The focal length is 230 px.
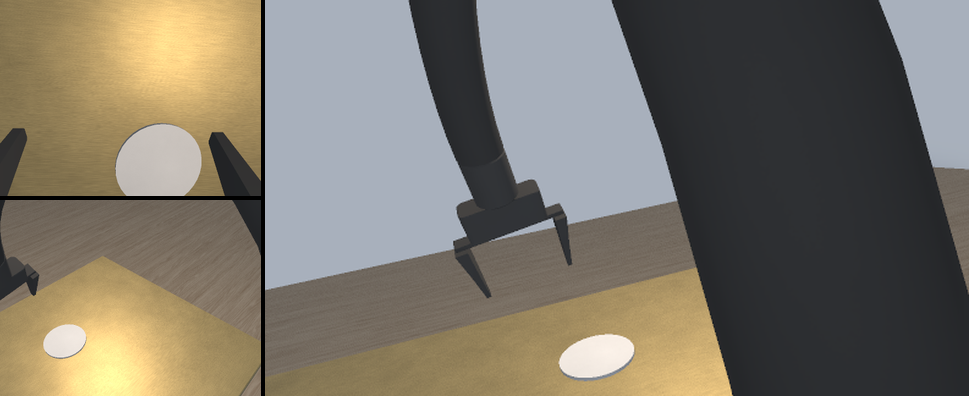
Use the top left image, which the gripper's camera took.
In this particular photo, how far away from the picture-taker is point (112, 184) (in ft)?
0.783

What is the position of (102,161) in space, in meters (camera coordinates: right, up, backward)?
(-0.028, -0.065, -0.232)

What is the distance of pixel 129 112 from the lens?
0.228m

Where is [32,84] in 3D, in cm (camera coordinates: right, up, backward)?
(-9.0, 1.2, -20.6)

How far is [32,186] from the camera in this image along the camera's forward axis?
0.223m

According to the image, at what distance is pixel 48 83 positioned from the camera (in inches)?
8.20

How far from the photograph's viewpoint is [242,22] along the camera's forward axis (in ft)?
0.762

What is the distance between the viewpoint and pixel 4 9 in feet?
0.626

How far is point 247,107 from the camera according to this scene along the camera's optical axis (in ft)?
0.823

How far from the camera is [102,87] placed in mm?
218

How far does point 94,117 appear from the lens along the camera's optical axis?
0.728 ft
